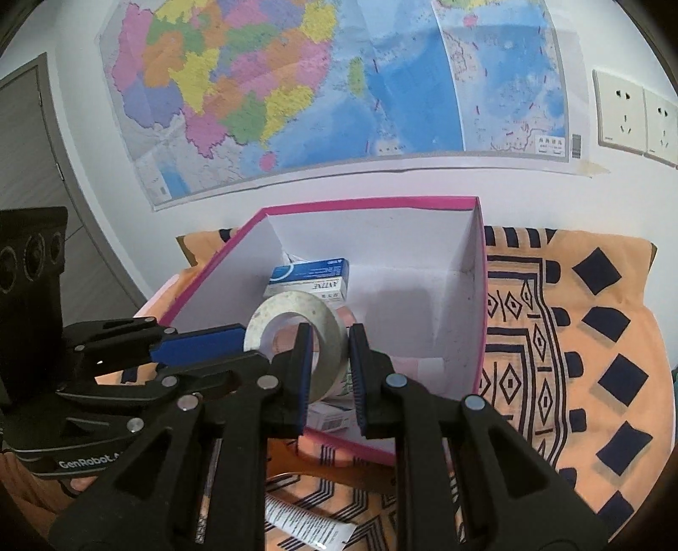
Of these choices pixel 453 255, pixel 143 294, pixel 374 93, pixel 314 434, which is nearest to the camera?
pixel 314 434

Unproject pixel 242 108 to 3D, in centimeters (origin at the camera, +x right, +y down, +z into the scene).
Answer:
(-12.8, -23.5, 32.3)

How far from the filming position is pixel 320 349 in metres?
0.119

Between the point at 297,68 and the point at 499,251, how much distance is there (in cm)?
33.1

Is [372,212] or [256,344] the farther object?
[372,212]

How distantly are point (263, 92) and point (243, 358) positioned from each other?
0.340 m

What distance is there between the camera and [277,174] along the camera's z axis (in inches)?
14.86

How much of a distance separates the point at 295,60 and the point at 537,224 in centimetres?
36.0

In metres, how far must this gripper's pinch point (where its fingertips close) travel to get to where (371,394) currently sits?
0.055

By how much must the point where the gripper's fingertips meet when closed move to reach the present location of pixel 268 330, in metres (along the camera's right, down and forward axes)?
(-0.034, -0.002, 0.007)

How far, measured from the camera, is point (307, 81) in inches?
10.32

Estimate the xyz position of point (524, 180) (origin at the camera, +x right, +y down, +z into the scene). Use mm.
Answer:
(222, -98, 223)

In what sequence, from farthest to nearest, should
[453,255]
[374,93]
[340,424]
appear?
[453,255]
[374,93]
[340,424]

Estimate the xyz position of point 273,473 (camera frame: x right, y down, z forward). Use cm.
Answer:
(-4.8, 18.2, 17.2)

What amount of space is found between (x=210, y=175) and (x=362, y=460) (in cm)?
50.2

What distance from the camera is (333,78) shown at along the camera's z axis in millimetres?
248

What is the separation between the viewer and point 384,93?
23.8 cm

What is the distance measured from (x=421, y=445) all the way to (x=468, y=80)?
29.6 centimetres

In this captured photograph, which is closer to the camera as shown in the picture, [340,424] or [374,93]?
[340,424]

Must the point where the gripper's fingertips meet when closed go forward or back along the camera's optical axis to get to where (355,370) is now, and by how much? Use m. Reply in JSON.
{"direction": "back", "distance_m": 0.038}

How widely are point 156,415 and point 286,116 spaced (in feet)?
1.148

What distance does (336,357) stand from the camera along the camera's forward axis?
0.115 meters

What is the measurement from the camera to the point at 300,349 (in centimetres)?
9.7

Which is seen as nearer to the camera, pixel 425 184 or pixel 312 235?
pixel 425 184

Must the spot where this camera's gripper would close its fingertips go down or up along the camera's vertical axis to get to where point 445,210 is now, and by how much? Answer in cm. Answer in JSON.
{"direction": "up", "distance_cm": 9.6}

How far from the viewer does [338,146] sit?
30.7 centimetres

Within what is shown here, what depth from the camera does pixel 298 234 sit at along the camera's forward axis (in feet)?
1.237
